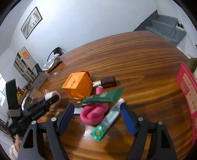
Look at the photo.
In this image, the depth of the rubbery pink knot @ [94, 113] is roughly 13 cm.
The distance from the slippery green-white tube @ [108, 117] to the rubbery pink knot @ [94, 113] is 3 cm.
From the viewpoint, the spot at [35, 99] is farther than the spot at [136, 61] by approximately 11 cm.
distance from the spot at [91, 48] to the spot at [35, 99] is roughly 47 cm
From the lens, the slippery green-white tube @ [108, 117] is about 13 cm away.
